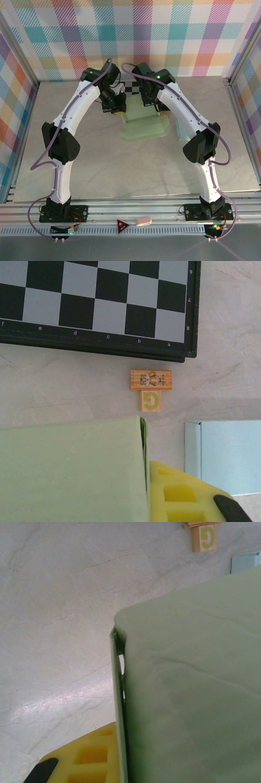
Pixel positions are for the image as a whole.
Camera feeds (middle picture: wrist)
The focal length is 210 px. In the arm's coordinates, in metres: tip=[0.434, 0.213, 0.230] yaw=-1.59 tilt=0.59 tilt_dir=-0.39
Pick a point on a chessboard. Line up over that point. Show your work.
Chessboard: pixel (74, 304)
Going straight down, the gripper lands at: (104, 431)
Offset right in the image ≈ -0.040 m
Offset up in the image ≈ 0.157 m
Image right, in the arm's axes = (cos(yaw), sin(yaw)) = (cos(-1.59), sin(-1.59)) = (-0.019, -1.000)
Image up, in the arm's axes = (-sin(yaw), cos(yaw)) = (1.000, -0.019)
Move = offset right · image right + offset up · image up = -0.040 · (-0.019, -1.000) + 0.157 · (1.000, -0.019) = (0.158, 0.037) m
Target = tip + move = (0.434, 0.213) + (0.158, 0.037) = (0.592, 0.250) m
Distance to move = √(0.158² + 0.037²) = 0.162 m
Lined up before the move (within 0.02 m)? 0.162 ≥ 0.02, so no
